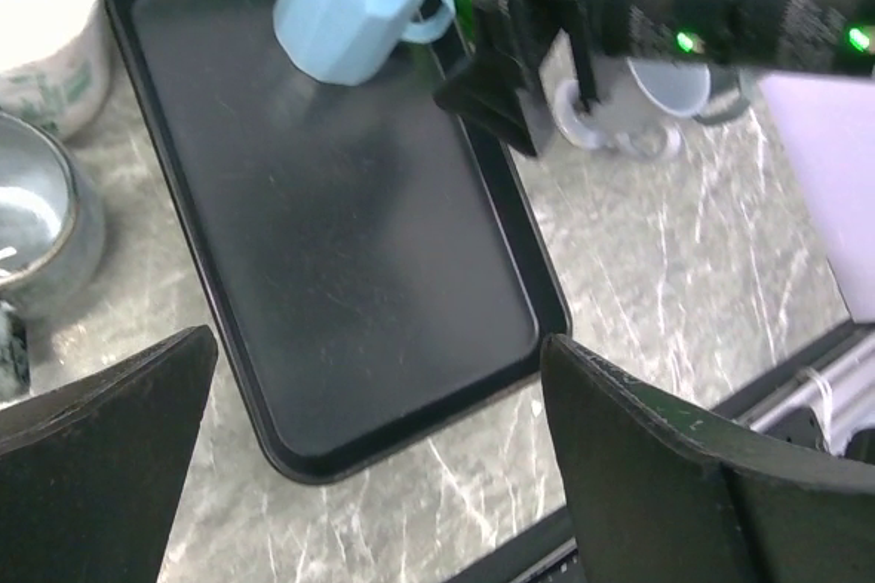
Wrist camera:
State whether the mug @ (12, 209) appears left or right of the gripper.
left
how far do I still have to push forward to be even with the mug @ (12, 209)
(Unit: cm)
14.1 cm
